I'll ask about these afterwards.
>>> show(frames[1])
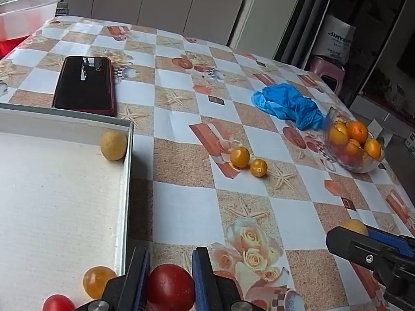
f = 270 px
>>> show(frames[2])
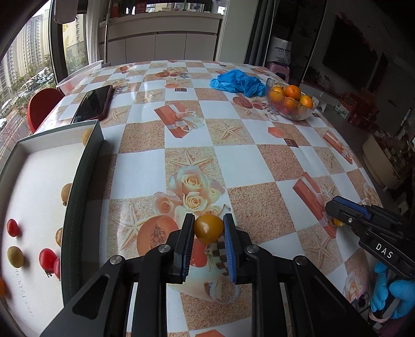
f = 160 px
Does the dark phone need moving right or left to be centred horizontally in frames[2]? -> Right.
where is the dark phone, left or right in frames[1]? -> Left.
